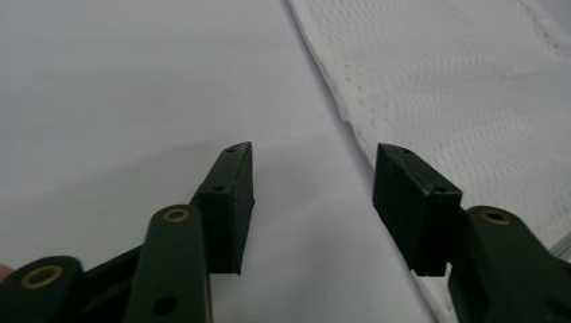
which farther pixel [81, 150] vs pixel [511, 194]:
Pixel [511, 194]
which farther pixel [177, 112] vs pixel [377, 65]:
Pixel [377, 65]
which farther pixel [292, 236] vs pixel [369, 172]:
Pixel [369, 172]
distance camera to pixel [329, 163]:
14.4 cm
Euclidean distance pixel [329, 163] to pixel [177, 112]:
7.4 cm
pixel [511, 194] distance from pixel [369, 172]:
10.2 cm
